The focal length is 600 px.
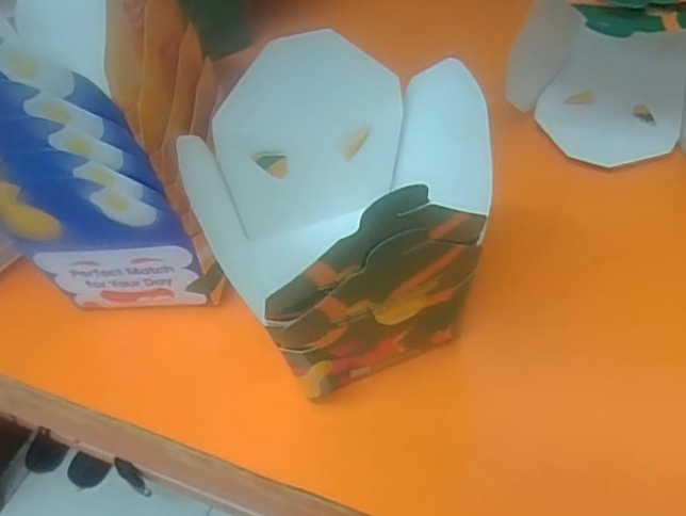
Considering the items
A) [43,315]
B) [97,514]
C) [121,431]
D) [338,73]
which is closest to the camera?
[338,73]

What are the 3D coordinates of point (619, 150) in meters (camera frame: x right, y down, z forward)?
(0.192, -0.074, 0.419)

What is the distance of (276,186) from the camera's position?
329 millimetres

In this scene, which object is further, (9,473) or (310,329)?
(9,473)

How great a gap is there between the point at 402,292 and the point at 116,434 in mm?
195

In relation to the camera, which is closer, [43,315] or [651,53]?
[43,315]

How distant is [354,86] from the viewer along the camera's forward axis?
0.983 feet

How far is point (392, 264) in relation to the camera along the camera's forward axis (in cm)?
23.6

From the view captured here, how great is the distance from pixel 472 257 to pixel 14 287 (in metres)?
0.305

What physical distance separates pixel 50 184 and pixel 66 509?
107.0 centimetres

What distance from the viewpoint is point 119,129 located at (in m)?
0.266

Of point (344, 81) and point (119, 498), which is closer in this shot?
point (344, 81)

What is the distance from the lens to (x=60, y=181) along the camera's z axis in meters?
0.284

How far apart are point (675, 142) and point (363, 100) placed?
24.5cm

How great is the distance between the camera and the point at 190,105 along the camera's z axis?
29.0 centimetres

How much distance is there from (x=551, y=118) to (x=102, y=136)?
0.313 meters

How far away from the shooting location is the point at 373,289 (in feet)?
0.805

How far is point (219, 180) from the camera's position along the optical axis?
1.015 feet

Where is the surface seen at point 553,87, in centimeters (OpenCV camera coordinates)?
(16.0, -12.9, 45.8)

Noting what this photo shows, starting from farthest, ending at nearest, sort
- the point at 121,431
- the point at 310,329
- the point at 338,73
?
the point at 121,431, the point at 338,73, the point at 310,329

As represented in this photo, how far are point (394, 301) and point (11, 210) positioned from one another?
0.652 feet

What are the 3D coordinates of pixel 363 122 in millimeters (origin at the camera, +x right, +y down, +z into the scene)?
(11, -71, 316)

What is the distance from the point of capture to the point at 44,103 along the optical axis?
0.249 metres
